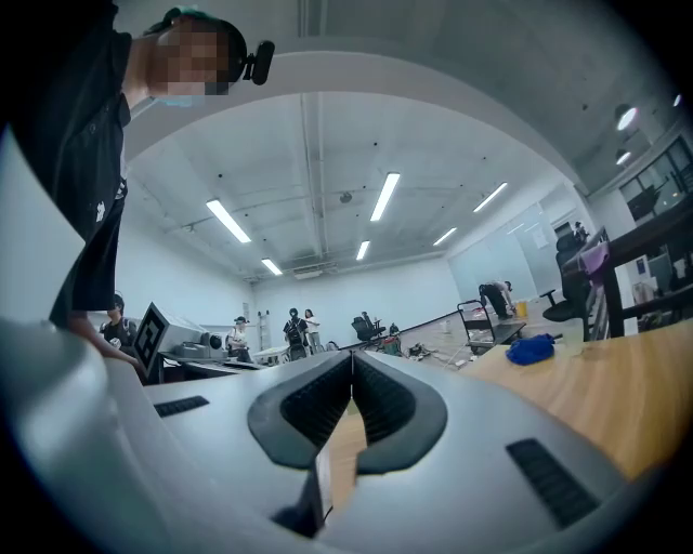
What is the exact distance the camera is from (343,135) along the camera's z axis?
7.170ft

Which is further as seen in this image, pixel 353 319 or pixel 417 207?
pixel 353 319

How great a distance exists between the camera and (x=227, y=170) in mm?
1949

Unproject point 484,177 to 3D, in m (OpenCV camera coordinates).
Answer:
(3.931, -2.766, 3.657)

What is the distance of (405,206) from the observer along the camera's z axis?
4414 millimetres

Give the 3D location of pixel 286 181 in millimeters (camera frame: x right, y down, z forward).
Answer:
(-1140, -1596, 2576)

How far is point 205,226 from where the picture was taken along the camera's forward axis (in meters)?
2.702

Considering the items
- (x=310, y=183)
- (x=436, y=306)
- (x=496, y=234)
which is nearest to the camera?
(x=310, y=183)

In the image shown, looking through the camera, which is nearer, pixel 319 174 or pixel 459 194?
pixel 319 174

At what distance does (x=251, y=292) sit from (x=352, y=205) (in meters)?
4.789

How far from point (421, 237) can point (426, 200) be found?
240.4cm

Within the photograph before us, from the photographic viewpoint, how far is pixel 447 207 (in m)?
4.863

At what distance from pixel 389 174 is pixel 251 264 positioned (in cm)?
474.4

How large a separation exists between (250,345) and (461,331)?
20.242 feet

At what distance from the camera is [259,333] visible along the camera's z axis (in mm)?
5361

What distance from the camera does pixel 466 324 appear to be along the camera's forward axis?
7.116 ft

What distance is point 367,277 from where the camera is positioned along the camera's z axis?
20.620 ft
